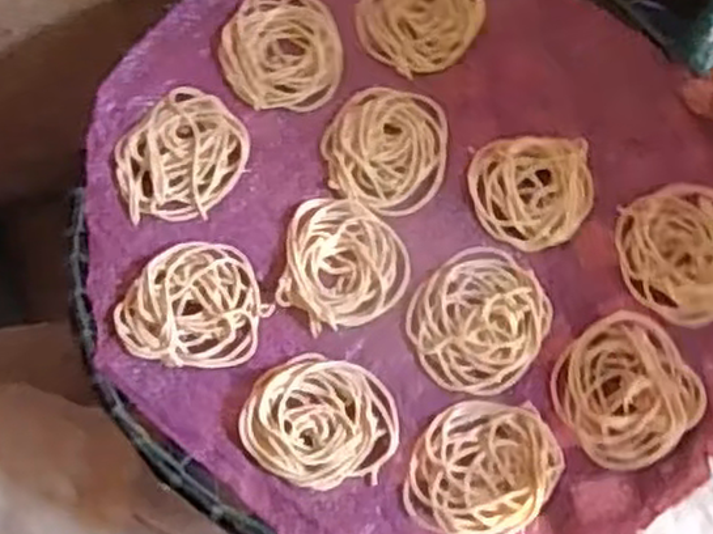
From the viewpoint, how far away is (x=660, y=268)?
0.502 meters

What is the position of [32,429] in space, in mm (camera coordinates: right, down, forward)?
(-181, 90, 523)

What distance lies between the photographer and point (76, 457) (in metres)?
0.515

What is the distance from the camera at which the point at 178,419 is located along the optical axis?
1.493 feet

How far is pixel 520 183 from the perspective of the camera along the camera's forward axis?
0.512m

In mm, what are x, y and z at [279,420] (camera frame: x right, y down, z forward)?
(-37, 73, 455)

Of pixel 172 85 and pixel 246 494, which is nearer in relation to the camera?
pixel 246 494

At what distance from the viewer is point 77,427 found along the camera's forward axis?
1.744 ft

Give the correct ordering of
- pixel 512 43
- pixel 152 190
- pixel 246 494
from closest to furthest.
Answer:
pixel 246 494 < pixel 152 190 < pixel 512 43

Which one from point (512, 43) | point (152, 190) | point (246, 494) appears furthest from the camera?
point (512, 43)

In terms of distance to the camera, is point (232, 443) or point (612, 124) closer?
point (232, 443)

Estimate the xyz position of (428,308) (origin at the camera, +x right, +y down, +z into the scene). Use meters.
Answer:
(0.036, 0.021, 0.484)

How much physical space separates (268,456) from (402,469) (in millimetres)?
64

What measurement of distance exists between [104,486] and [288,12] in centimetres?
28.1

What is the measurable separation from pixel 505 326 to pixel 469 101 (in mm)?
131

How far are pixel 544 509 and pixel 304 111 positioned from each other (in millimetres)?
239

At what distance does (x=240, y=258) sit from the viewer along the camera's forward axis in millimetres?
486

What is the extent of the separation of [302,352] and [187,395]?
60 millimetres

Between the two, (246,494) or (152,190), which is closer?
(246,494)

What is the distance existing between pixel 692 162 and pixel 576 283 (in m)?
0.098

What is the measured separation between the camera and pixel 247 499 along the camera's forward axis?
0.444 m

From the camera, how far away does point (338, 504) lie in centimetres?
44.8

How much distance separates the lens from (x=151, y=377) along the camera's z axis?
1.515 feet
